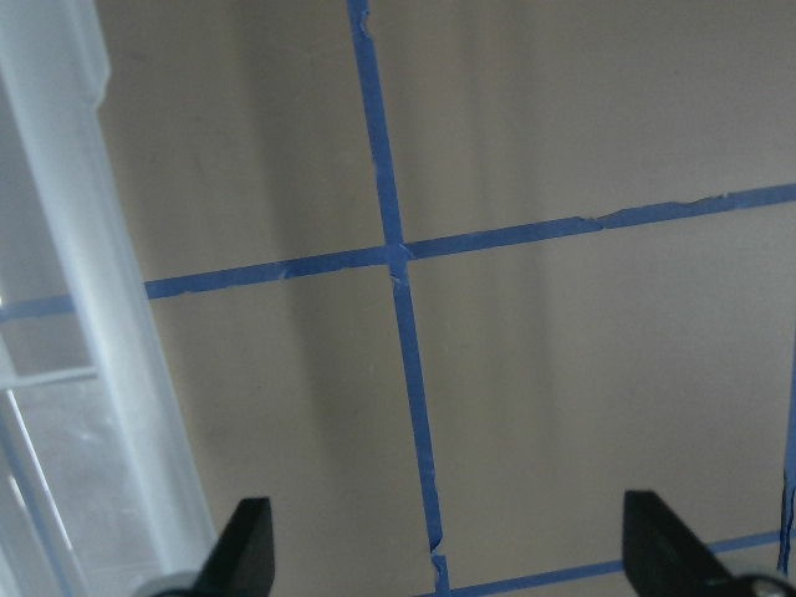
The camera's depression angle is 72°.
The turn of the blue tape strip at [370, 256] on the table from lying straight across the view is 8°.
